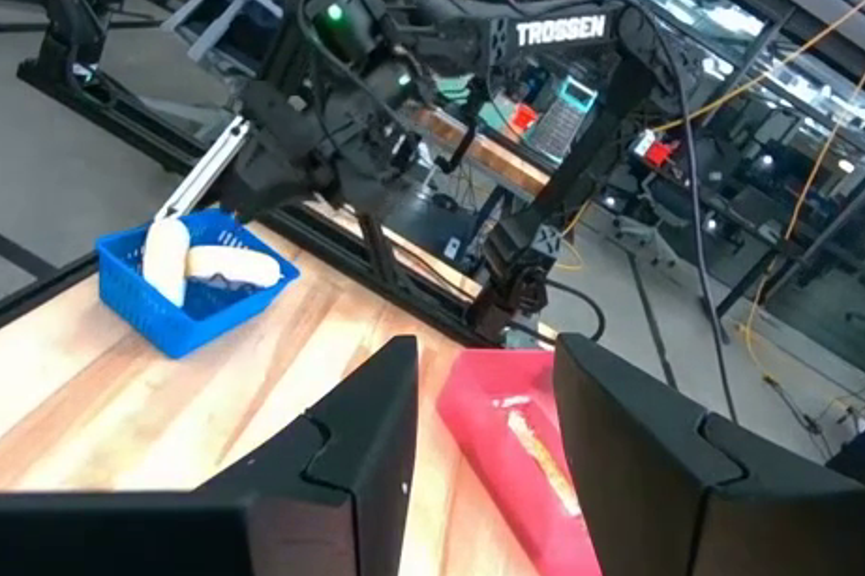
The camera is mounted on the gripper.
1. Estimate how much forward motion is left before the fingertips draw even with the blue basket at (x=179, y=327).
0.345 m
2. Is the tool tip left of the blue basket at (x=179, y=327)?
No
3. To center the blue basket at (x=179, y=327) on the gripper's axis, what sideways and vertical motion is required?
0.220 m to the left; 0.160 m down
